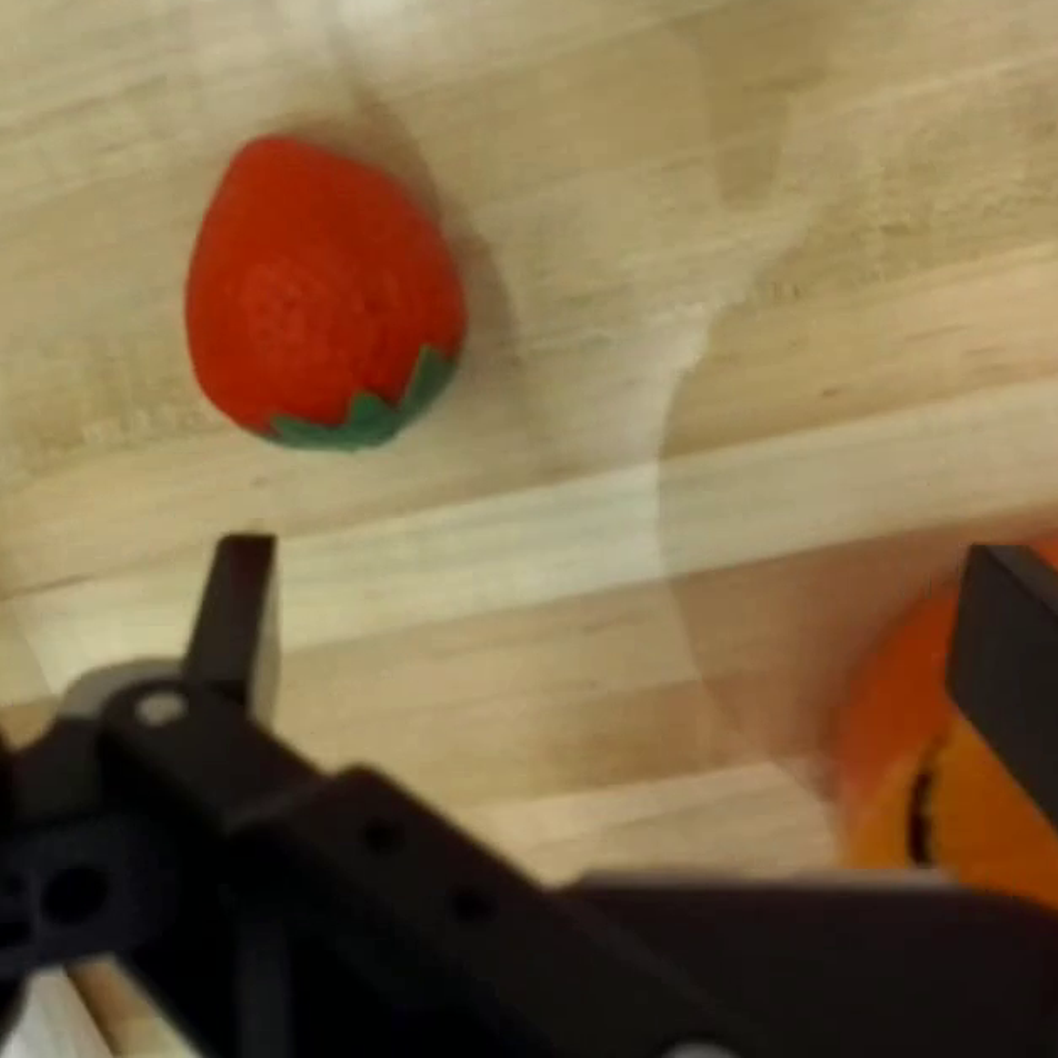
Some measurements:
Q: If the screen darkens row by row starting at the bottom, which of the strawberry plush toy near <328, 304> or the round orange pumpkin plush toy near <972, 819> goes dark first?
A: The round orange pumpkin plush toy.
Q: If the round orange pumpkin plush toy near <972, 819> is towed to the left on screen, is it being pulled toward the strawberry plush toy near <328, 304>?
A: Yes.
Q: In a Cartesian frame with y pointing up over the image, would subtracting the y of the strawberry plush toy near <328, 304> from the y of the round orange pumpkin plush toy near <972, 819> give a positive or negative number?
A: Negative.
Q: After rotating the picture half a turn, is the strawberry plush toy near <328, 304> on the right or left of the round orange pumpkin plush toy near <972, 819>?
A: Right.
